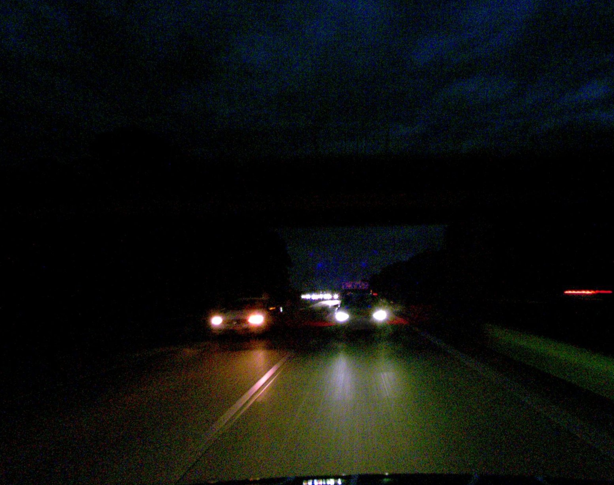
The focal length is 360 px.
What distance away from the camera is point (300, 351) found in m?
9.97

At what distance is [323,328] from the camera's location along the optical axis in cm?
1590

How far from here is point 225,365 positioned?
28.0 ft

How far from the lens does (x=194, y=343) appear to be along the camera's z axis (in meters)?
12.9

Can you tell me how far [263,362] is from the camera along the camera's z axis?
8.50 m

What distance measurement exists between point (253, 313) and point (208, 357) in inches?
150

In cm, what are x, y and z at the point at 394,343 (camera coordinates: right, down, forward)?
(256, 297, 1017)

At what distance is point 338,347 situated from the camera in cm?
1021

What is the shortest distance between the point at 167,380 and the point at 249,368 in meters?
1.62

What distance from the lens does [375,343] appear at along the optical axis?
10584mm

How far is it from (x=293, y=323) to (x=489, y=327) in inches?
495

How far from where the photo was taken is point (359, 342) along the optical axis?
424 inches

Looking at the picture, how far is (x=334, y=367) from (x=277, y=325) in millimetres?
7836

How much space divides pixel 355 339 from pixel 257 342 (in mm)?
3509

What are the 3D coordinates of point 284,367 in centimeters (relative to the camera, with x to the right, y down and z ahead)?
(-54, 278, 790)

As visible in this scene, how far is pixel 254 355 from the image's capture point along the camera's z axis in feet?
31.6

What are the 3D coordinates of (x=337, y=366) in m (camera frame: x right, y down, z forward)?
(0.67, 2.79, 7.87)

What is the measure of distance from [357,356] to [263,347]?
3482mm
